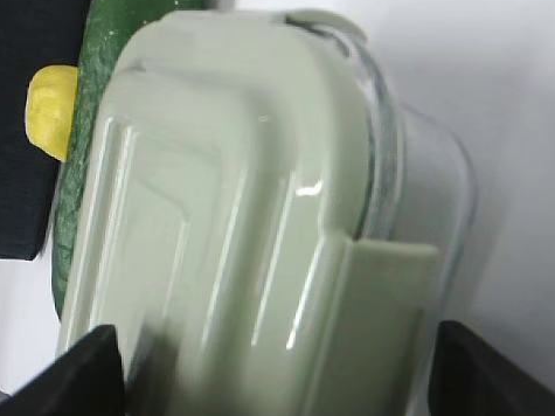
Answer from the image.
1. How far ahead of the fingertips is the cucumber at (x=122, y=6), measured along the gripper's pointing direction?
Estimated 13.1 centimetres.
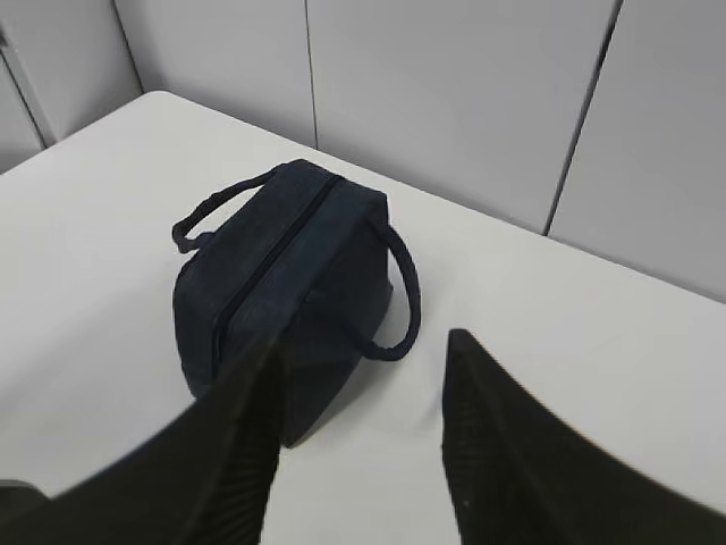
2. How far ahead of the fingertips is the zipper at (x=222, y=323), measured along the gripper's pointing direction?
Estimated 26.5 centimetres.
